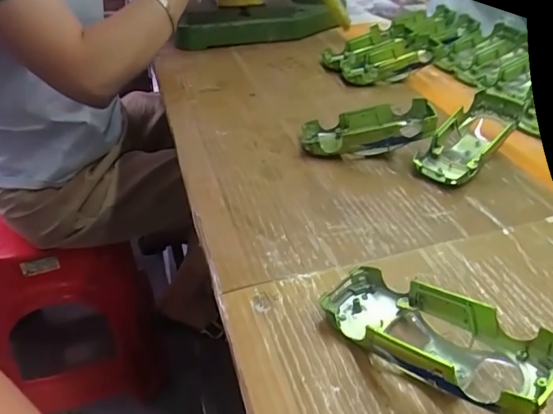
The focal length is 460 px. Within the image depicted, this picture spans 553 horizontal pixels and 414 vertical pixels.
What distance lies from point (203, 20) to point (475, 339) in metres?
0.61

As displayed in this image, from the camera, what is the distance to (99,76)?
610 mm

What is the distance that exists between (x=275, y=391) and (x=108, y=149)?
1.998 feet

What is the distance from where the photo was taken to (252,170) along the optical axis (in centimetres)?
44.5

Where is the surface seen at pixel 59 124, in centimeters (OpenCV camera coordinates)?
(-33.3, -12.8, 70.0)

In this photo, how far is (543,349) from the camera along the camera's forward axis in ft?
0.80

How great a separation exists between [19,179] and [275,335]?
1.947ft

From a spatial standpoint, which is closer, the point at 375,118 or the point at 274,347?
the point at 274,347

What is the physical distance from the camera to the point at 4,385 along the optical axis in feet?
0.89

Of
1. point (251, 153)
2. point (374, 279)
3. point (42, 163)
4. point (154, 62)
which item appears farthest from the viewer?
point (42, 163)

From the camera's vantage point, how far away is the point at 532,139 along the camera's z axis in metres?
0.52

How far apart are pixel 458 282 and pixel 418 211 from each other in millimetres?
84

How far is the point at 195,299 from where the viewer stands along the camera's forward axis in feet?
3.05

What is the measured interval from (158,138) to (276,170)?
0.56m

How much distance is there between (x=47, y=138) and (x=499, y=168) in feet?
2.07

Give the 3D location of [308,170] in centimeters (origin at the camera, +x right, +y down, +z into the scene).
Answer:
(3.1, -3.5, 44.2)

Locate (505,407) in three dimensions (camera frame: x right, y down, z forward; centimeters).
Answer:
(10.9, 9.6, 21.7)

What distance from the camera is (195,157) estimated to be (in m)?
0.46

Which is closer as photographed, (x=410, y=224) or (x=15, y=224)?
(x=410, y=224)

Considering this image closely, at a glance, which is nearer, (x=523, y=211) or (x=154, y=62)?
(x=523, y=211)

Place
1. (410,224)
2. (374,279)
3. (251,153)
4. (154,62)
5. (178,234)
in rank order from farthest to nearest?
1. (178,234)
2. (154,62)
3. (251,153)
4. (410,224)
5. (374,279)

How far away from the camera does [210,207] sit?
0.39m

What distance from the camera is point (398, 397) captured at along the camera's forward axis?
25.8 centimetres
